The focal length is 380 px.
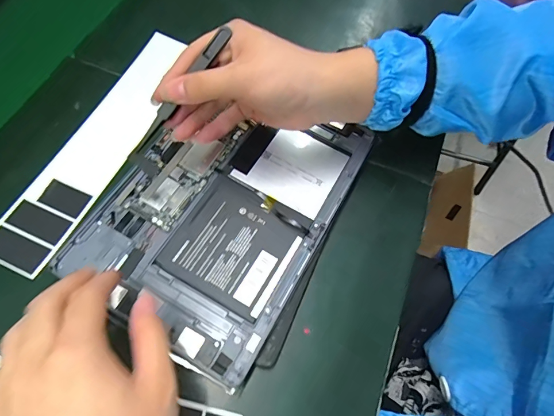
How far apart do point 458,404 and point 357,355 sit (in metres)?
0.09

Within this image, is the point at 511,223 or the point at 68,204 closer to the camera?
the point at 68,204

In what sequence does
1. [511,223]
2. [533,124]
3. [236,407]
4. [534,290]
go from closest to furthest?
[236,407] < [534,290] < [533,124] < [511,223]

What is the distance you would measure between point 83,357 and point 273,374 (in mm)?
143

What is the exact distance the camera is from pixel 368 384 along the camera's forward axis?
28.0 cm

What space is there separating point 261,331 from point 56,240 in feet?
0.60

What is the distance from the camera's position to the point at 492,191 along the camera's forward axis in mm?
1169

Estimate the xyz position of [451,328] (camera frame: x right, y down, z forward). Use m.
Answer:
(0.169, 0.117, 0.370)

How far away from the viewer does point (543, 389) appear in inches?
8.96

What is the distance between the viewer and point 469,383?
0.31 meters

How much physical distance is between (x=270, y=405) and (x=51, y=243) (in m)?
0.21

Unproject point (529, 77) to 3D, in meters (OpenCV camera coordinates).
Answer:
(0.196, -0.101, 0.298)

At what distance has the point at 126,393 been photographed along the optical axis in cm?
18.1

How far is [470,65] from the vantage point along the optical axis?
0.29 meters

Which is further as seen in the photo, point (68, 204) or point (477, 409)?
point (68, 204)

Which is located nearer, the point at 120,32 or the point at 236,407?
the point at 236,407

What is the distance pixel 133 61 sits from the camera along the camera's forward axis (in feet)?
1.30

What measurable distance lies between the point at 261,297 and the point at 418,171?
19.5cm

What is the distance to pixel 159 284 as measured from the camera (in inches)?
11.41

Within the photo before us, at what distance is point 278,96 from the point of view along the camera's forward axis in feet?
0.87

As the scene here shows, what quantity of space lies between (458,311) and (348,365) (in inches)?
6.27

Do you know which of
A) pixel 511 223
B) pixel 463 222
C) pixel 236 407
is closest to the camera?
pixel 236 407

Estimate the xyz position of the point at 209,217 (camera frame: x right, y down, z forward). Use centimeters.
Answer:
(-5.5, 0.8, 31.4)
